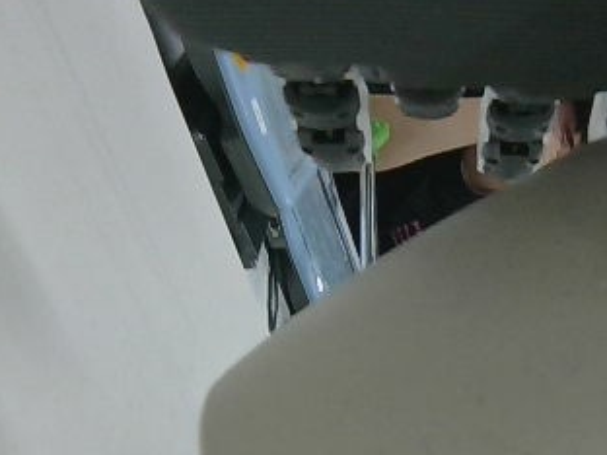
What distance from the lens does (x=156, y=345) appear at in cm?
45.7

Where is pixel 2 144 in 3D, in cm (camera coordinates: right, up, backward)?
(-11.6, 3.1, -37.5)

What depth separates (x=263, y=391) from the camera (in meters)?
0.140

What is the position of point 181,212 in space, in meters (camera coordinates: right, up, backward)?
(-0.068, 0.008, -0.526)

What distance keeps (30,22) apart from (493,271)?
13.54 inches

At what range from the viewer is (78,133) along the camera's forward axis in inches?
17.15

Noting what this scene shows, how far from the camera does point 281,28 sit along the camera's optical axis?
0.092 metres

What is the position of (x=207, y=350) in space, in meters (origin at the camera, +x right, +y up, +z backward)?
(-0.053, -0.070, -0.512)

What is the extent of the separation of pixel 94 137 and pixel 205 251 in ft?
0.386

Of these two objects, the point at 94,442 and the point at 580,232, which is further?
the point at 94,442

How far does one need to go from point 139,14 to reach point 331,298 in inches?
16.85

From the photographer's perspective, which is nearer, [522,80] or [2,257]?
[522,80]

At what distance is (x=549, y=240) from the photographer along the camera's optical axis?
11.8cm

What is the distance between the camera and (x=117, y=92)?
48.5 cm

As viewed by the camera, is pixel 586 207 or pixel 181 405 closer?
pixel 586 207

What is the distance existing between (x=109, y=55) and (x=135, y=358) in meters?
0.161

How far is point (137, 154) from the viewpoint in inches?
19.26

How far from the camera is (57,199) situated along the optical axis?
1.320 feet

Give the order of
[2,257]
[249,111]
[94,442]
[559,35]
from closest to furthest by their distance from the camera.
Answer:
[559,35], [2,257], [94,442], [249,111]

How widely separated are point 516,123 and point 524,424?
5.8cm

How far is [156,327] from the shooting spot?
461mm

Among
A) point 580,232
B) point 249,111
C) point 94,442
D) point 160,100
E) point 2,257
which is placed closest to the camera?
point 580,232

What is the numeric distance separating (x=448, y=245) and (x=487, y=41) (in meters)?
0.046
